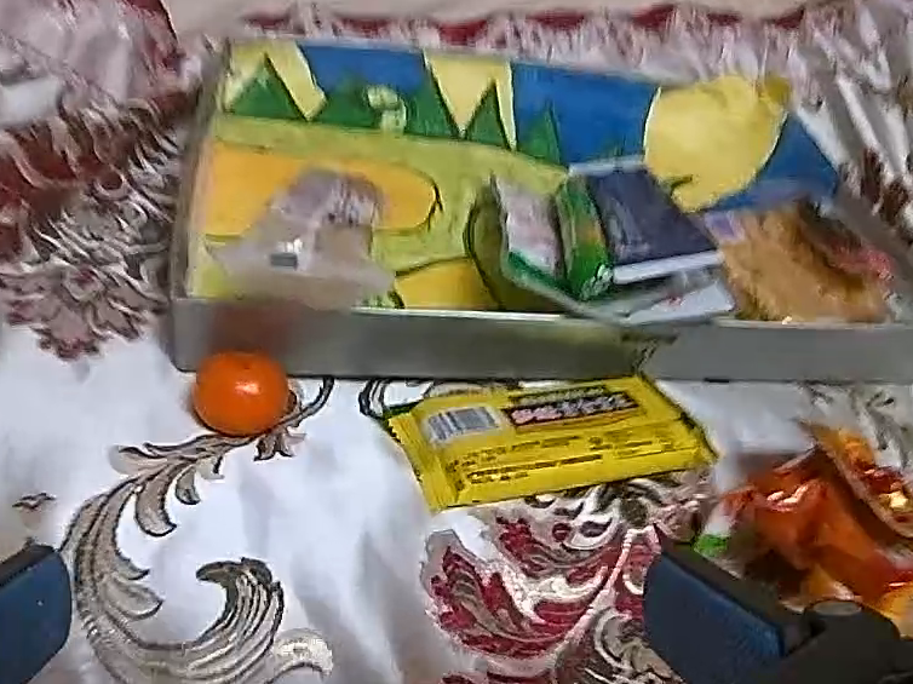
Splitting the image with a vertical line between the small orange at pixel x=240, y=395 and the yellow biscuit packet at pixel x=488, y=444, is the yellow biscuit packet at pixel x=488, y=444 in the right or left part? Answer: right
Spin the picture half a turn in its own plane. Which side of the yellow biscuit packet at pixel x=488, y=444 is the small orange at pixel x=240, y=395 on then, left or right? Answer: right
